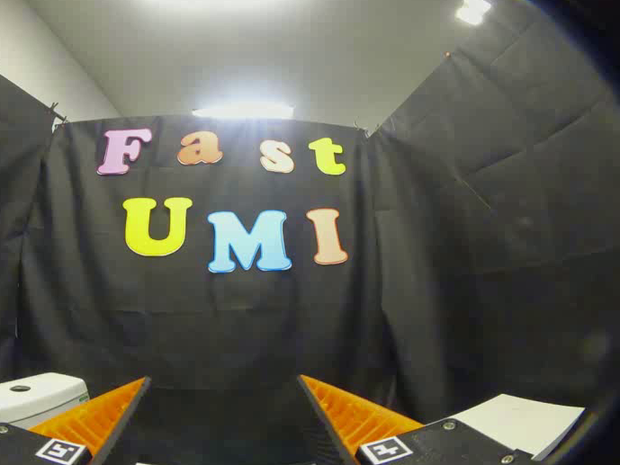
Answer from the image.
| lens-to-spot at pixel (x=156, y=317) distance (centimetres) | 98 |
| white tank (x, y) | (x=18, y=398) |
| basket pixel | Not in frame. |
| measured depth of the spot at pixel (x=204, y=314) (centimetres) | 104 |
